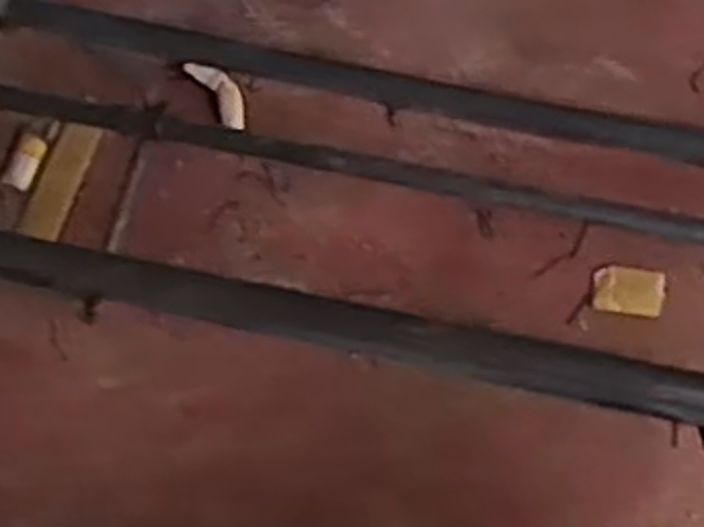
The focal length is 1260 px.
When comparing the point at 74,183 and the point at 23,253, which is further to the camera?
the point at 74,183

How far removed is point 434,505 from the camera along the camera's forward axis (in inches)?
17.43

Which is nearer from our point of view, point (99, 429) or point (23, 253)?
point (23, 253)

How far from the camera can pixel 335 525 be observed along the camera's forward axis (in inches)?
17.73

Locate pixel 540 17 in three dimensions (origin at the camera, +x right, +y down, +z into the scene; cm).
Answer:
(7.0, -9.2, 46.3)

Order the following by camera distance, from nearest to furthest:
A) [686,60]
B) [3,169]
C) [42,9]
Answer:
1. [42,9]
2. [686,60]
3. [3,169]

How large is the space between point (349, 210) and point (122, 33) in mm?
186

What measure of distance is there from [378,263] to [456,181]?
0.359 ft

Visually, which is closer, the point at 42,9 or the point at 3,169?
the point at 42,9

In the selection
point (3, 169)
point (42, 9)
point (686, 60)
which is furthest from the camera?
point (3, 169)

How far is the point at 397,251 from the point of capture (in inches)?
18.36

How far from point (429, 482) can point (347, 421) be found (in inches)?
1.43

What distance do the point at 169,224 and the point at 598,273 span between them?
0.531ft

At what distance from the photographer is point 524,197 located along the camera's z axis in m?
0.362

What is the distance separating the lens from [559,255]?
455mm

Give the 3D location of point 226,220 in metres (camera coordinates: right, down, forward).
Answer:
(-0.047, -0.016, 0.478)

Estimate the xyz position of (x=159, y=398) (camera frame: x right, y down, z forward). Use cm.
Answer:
(-7.2, 5.0, 47.1)

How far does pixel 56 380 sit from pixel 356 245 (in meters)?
0.126

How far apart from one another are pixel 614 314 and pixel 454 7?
130 mm

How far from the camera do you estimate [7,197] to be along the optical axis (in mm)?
492

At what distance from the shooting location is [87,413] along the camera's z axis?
481mm

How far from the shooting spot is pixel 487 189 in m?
0.361

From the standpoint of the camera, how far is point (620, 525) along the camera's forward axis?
0.438m
